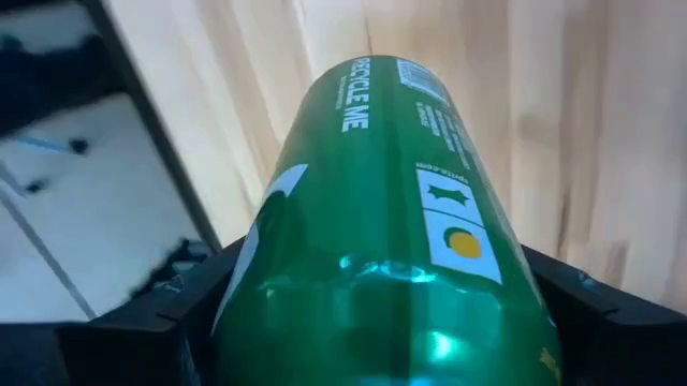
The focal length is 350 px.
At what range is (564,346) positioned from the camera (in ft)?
0.220

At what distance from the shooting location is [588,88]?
221 millimetres

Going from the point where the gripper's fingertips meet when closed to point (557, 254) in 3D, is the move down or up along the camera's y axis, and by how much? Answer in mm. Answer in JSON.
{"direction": "down", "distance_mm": 33}

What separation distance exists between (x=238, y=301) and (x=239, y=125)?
24.1 centimetres

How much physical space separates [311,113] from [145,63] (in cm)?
23.3

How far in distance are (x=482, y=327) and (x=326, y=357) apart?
0.025m

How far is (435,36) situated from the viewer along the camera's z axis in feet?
0.730

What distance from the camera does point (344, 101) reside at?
0.097 m

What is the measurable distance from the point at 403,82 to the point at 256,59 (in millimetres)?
178

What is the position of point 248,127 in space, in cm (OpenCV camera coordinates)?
(-7.5, -5.3, 28.0)

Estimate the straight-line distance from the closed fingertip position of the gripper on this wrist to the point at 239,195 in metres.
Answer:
0.233

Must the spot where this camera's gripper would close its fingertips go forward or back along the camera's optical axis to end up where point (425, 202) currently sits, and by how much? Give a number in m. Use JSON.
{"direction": "back", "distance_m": 0.044}

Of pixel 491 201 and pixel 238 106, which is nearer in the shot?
pixel 491 201

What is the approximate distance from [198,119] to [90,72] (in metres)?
0.095

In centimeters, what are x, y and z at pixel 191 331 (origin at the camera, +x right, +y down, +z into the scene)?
(-2.7, 2.5, 6.2)

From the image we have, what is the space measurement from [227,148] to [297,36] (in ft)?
0.366

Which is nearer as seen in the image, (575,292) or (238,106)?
(575,292)

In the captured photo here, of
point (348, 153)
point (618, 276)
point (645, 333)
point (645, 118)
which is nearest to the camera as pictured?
point (645, 333)

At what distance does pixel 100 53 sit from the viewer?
0.270 m

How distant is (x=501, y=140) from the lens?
0.248m

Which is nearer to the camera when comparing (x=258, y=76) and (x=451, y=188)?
(x=451, y=188)

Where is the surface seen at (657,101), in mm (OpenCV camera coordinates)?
(200, -58, 217)

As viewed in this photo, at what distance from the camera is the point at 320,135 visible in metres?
0.086

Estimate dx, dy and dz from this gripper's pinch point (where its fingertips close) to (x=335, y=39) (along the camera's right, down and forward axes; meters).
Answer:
(-0.015, -0.122, 0.125)

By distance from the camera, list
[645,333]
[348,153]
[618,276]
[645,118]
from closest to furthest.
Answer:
[645,333]
[348,153]
[645,118]
[618,276]

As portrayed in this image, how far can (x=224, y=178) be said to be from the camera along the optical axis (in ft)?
1.018

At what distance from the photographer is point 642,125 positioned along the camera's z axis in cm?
22.6
